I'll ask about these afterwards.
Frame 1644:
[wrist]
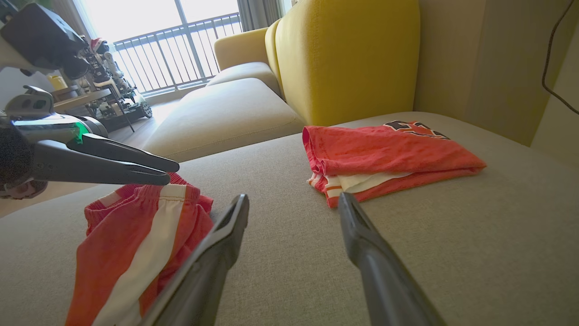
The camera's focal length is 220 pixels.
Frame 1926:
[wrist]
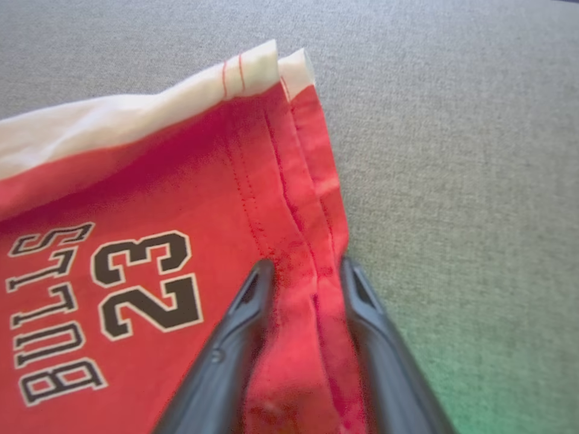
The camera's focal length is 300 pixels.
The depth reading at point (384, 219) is 11.4cm.
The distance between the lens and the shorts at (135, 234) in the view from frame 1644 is 20.0cm.
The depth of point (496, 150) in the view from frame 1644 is 32.1cm.
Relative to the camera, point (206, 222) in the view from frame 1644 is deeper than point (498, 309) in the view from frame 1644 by 7.9cm.
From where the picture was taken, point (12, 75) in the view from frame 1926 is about 22.0cm away.
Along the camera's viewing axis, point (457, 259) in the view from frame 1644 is 20.0cm out.
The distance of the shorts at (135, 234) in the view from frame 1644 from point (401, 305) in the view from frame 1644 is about 22.2cm.
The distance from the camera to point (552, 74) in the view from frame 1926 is 13.3cm.
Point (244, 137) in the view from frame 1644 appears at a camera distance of 69.8cm.
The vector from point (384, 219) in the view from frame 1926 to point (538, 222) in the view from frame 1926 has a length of 5.4cm.
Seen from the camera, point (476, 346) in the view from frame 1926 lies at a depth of 9.1cm.
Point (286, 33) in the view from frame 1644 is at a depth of 90.3cm.
